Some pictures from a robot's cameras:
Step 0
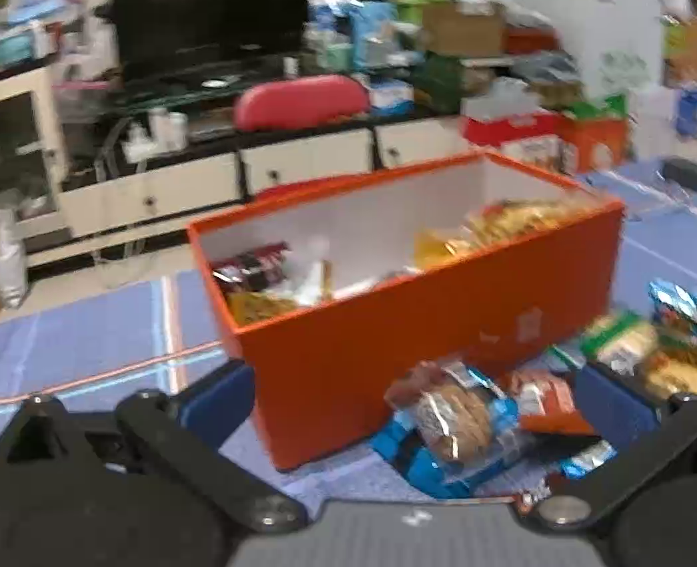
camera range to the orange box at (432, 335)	0.3 m
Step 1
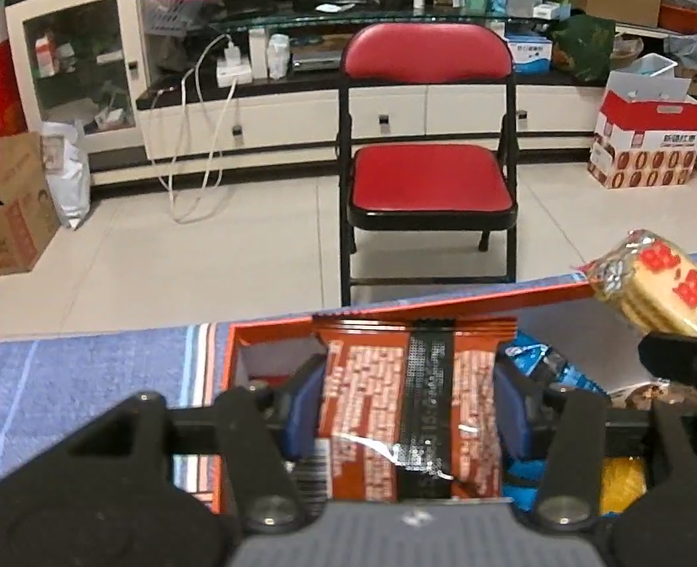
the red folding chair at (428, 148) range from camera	0.9 m
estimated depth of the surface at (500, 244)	1.1 m
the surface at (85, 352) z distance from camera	0.3 m
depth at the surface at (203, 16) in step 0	1.5 m
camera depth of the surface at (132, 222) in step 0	1.4 m
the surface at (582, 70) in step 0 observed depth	1.7 m
